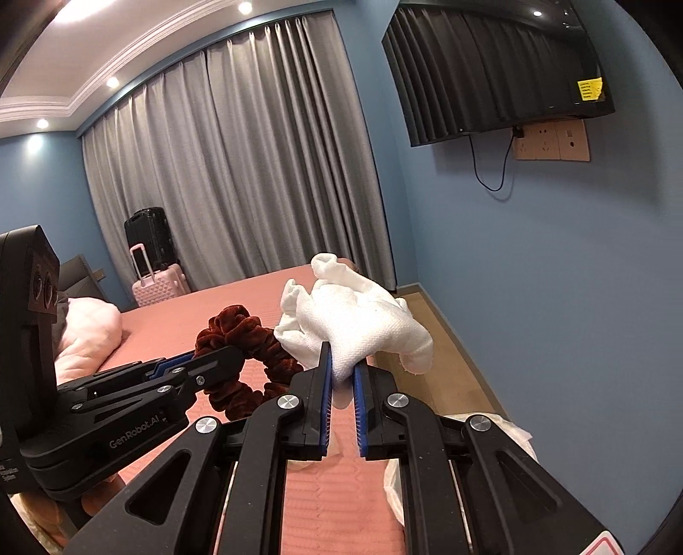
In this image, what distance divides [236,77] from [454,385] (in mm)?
2169

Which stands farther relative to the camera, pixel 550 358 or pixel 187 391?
pixel 550 358

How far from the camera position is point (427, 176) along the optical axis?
1124 millimetres

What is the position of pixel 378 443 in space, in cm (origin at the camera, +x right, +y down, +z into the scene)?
(1.1, 4.7, 7.0)

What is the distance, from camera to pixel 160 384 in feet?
0.35

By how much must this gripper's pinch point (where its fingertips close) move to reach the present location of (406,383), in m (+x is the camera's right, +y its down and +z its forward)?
(0.290, 0.406, 0.996)

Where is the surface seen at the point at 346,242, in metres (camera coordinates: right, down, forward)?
(0.027, -0.287, 1.714)

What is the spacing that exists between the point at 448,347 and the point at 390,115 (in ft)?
4.54

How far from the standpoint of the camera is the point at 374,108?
1.37m

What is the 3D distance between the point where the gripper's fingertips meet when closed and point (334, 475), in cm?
35.5

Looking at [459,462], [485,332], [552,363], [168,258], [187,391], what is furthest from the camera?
[168,258]

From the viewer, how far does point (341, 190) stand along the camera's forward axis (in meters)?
1.59

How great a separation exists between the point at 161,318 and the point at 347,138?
4.984ft

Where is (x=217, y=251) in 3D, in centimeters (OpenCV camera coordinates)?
(-87.5, -24.6, 169.6)

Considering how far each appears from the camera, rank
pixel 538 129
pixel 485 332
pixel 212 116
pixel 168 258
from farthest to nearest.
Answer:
pixel 168 258
pixel 212 116
pixel 485 332
pixel 538 129

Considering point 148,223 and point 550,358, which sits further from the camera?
point 148,223

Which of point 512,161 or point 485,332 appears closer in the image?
point 512,161

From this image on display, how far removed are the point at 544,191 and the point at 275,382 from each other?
609mm

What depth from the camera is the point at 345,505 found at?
29.8 cm

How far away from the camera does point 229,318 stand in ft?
0.54

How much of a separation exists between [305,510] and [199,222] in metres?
1.80

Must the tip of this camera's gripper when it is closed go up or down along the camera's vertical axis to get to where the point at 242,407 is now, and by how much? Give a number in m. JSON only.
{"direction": "down", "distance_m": 0.043}

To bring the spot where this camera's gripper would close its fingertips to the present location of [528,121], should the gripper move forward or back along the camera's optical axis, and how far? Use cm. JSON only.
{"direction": "forward", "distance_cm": 18.1}

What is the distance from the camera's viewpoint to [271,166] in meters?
1.52

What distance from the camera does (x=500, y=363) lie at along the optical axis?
792 mm

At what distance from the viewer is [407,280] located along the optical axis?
1.84 meters

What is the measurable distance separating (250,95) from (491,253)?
168.1 cm
